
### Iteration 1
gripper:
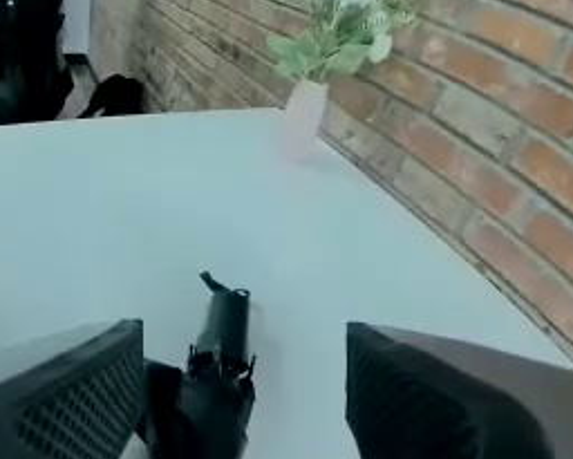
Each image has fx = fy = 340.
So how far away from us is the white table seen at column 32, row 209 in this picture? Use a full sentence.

The white table seen at column 32, row 209 lies at roughly 28.4 cm from the camera.

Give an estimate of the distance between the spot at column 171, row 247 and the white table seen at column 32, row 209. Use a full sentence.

Taking depth into account, the spot at column 171, row 247 and the white table seen at column 32, row 209 are 15.0 cm apart.

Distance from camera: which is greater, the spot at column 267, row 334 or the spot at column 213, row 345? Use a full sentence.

As for the spot at column 267, row 334 and the spot at column 213, row 345, the farther away is the spot at column 267, row 334.


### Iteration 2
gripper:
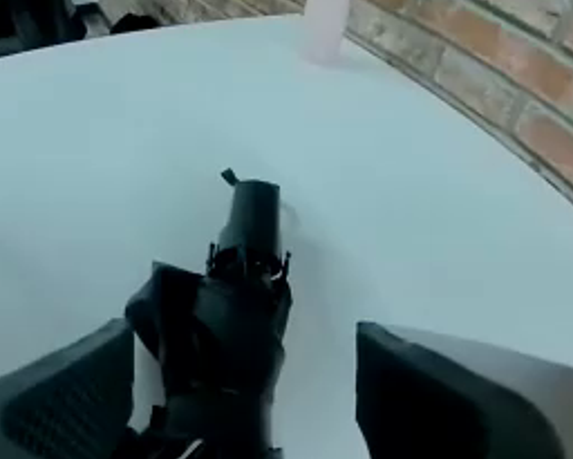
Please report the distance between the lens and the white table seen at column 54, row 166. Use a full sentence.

Relative to the camera, the white table seen at column 54, row 166 sits at a depth of 23.3 cm.

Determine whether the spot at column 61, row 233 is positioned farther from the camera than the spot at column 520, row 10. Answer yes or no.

no

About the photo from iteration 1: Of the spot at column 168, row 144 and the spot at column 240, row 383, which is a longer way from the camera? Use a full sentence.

Between the spot at column 168, row 144 and the spot at column 240, row 383, the more distant from the lens is the spot at column 168, row 144.

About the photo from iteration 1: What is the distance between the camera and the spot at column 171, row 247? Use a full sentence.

The scene depth at the spot at column 171, row 247 is 32.2 cm.

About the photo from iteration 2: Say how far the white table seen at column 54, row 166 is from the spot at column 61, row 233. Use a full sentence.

The spot at column 61, row 233 lies at a distance from the white table seen at column 54, row 166 of about 6.9 cm.

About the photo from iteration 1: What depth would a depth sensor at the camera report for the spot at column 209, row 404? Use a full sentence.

The range from the camera to the spot at column 209, row 404 is 18.6 cm.

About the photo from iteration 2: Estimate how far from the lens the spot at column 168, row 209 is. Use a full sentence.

The z-distance from the camera to the spot at column 168, row 209 is 23.9 cm.

